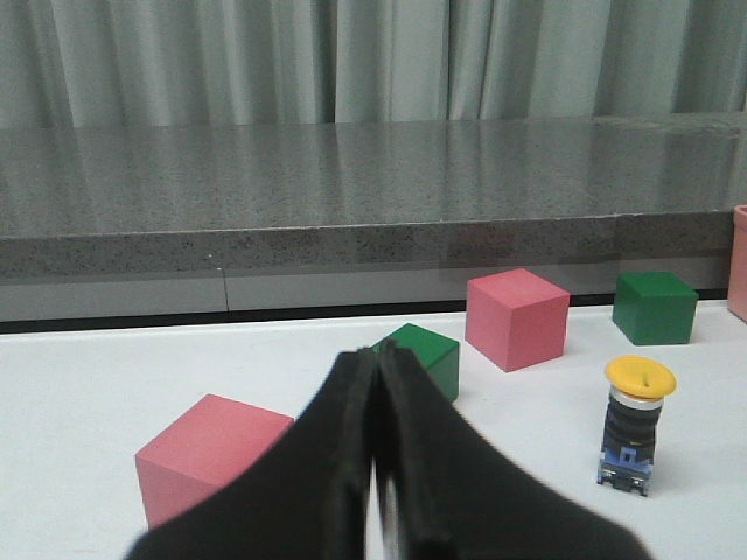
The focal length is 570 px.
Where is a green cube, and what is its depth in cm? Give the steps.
Position in the image: (655, 303)
Edge pixels: (655, 272), (655, 343)
Size in the image = 343 - 272 = 71 px
Physical size ~ 6.4 cm
Depth = focal length * physical size / size in the image = 570 * 6.4 / 71 = 51.4 cm
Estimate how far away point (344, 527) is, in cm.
6.4
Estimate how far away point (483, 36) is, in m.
1.093
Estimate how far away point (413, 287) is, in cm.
56.5
